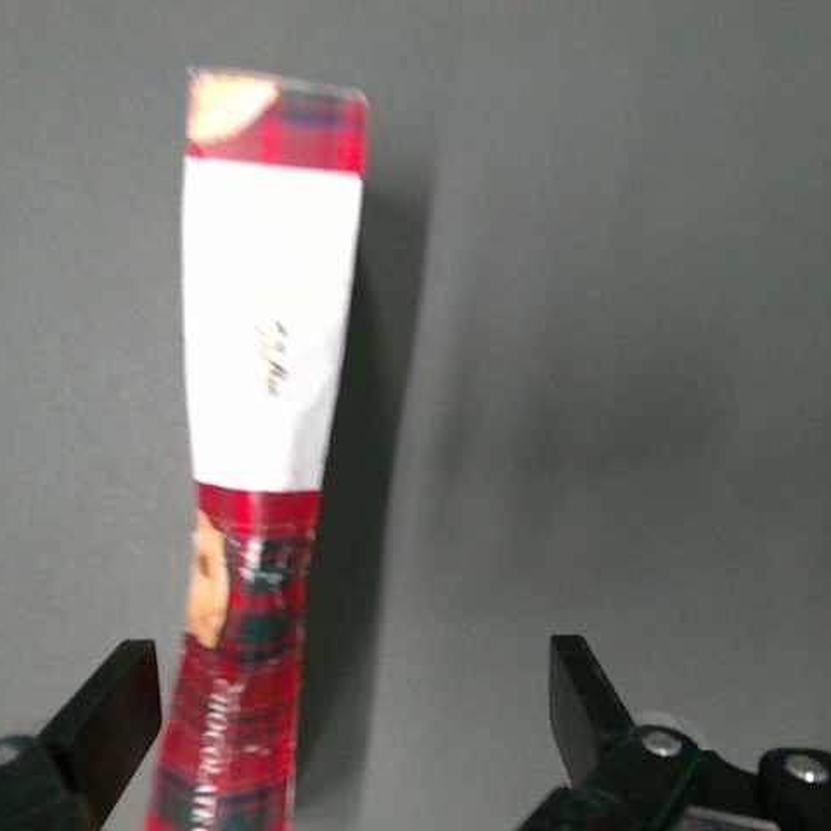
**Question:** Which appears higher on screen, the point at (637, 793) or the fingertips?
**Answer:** The fingertips

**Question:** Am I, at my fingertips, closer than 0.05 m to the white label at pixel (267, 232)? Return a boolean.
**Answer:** False

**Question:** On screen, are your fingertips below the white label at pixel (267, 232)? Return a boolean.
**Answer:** True

